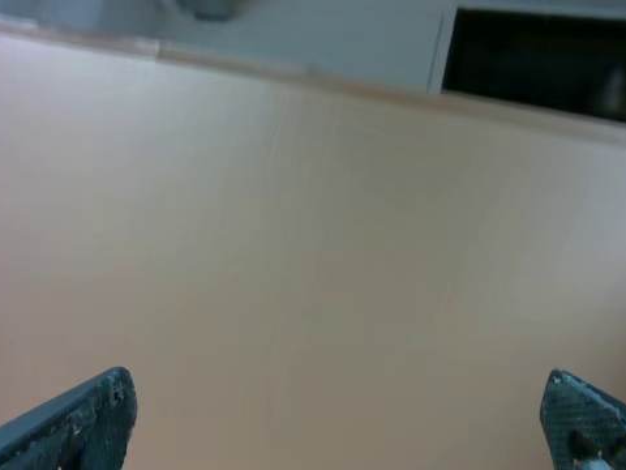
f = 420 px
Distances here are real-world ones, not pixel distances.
Q1. Next, the distance between the point at 145,148 and the point at 48,158. Tell me briefly.
A1. approx 0.193 meters

Q2. Next, the distance between the point at 292,129 and the point at 283,186. Tell me briefly.
A2. approx 0.099 meters

Q3. Next, the distance between the point at 89,81 and the point at 480,167. Tell me briefly.
A3. approx 0.726 meters

Q4. Are the camera and the point at 292,129 less than 0.5 meters apart? True or false?
A4. false

